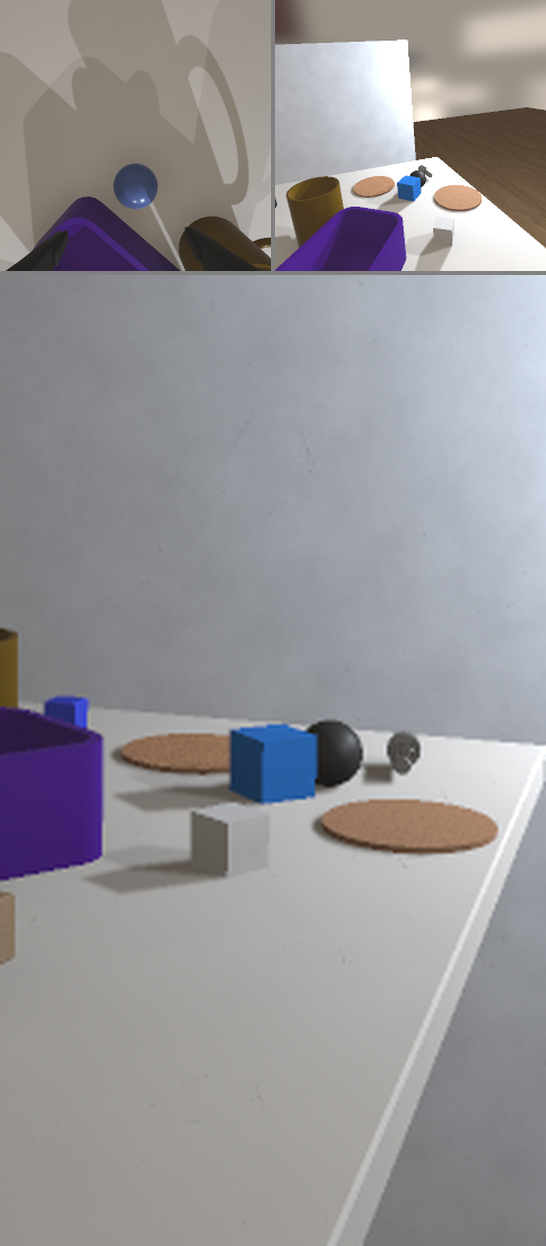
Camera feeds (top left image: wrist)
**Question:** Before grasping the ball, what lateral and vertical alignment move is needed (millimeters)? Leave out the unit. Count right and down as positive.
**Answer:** 11, -2

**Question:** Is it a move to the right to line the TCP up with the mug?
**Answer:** yep

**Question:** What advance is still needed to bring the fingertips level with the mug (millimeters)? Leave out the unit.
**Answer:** 83

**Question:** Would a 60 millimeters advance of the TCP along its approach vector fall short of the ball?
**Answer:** yep

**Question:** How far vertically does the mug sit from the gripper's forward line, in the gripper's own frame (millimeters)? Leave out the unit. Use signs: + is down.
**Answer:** 50

